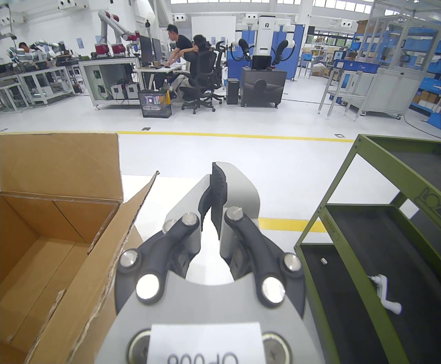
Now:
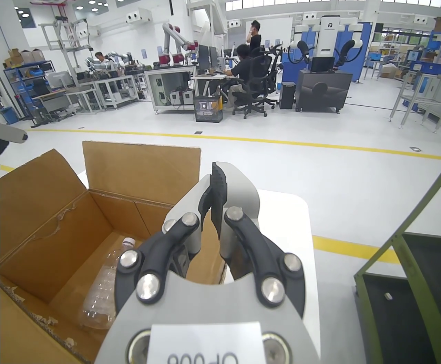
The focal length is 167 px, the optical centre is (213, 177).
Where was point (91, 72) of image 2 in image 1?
[14, 64]
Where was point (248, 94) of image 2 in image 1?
[196, 89]
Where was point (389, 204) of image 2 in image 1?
[320, 183]
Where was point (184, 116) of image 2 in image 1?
[129, 111]
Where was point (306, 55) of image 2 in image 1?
[247, 53]
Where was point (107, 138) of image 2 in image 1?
hidden
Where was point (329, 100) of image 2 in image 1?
[269, 96]
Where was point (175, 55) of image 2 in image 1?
[114, 45]
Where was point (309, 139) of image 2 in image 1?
[255, 132]
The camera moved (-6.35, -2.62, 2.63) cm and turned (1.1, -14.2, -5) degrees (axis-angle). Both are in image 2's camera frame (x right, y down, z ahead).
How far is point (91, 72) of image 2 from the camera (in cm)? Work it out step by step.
In image 1: (14, 64)
Lens distortion: too large to triangulate
Depth: about 434.2 cm
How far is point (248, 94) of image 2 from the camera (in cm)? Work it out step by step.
In image 1: (196, 89)
Lens distortion: small
Without the rotation = (196, 89) rotated by (-1.1, 14.2, 5) degrees = (245, 93)
Disparity in x = 245 - 248 = -3 px, too small to triangulate
Depth: about 295.3 cm
